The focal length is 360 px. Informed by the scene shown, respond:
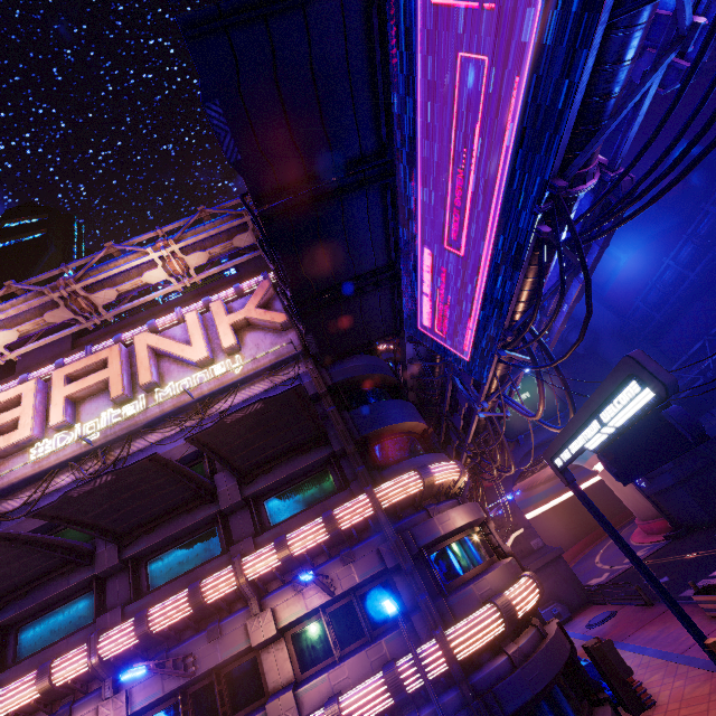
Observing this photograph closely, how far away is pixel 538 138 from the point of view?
22.7 ft

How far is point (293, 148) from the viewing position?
9.48 meters

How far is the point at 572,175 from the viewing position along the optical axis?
23.7 ft

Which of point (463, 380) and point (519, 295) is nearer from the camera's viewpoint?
point (519, 295)

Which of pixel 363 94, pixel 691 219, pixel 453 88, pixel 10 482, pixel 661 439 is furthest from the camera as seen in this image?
pixel 691 219

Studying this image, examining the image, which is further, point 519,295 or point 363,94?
point 519,295

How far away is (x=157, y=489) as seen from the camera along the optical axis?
42.6 feet

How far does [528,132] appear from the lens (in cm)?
699

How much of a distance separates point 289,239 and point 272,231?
2.14 feet

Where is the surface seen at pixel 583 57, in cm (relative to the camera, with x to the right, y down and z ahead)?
(357, -476, 568)

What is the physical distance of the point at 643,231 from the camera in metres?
36.4

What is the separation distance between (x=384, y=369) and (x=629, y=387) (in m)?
12.7

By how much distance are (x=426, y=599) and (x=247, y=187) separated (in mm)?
13507

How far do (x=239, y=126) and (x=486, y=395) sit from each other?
13.6m

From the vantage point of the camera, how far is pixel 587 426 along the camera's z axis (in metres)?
8.06

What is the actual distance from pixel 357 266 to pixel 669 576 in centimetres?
2902

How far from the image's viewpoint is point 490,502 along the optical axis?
32906 mm

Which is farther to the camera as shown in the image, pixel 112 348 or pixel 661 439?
pixel 112 348

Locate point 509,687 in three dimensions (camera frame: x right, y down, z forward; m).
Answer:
(4.39, 9.55, 10.38)

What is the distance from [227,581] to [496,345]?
12091mm

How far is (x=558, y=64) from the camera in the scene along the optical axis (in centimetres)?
596

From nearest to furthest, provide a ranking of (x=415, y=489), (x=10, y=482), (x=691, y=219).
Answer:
(x=415, y=489), (x=10, y=482), (x=691, y=219)

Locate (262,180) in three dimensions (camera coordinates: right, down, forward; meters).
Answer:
(-2.59, -4.80, 9.70)
